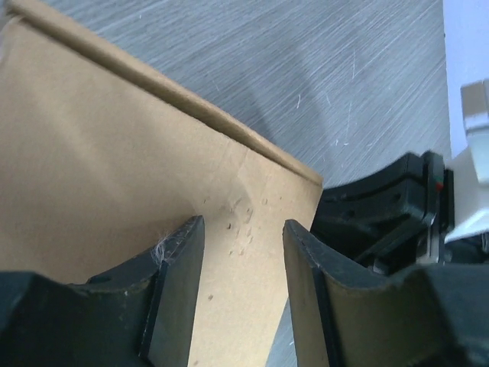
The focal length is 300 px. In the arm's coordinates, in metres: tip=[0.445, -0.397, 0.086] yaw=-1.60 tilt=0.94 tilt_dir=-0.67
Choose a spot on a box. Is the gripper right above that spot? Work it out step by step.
Box: pixel (114, 154)
Spot straight below the gripper: (229, 215)
Gap right in the image ≈ -0.056 m
Gap up in the image ≈ 0.033 m
Image right, in the arm's axes = (cos(yaw), sin(yaw)) = (cos(-1.60), sin(-1.60)) = (-0.029, -1.000)
Image up, in the arm's axes = (-sin(yaw), cos(yaw)) = (1.000, -0.029)
Move = gap right · image right + gap up · image up = -0.056 · (-0.029, -1.000) + 0.033 · (1.000, -0.029) = (0.035, 0.055) m
New position = tip + move = (0.445, -0.397) + (0.035, 0.055) = (0.480, -0.342) m
Length of the move = √(0.035² + 0.055²) = 0.065 m
Lined up (within 0.02 m)? 0.065 ≥ 0.02, so no
